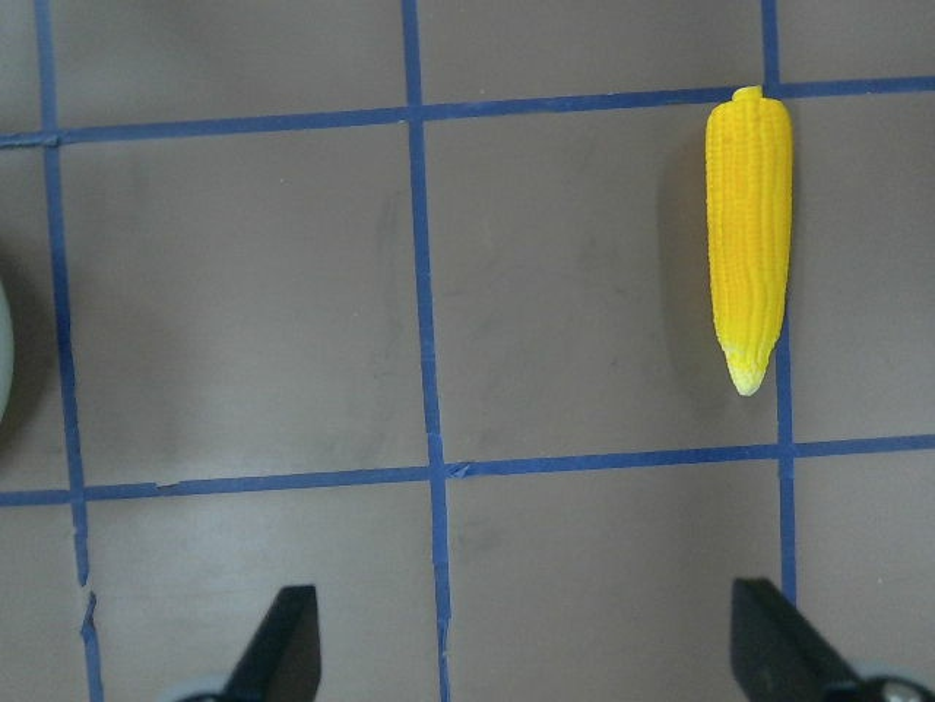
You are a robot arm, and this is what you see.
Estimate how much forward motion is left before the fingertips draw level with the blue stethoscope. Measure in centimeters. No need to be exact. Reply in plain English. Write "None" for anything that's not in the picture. None
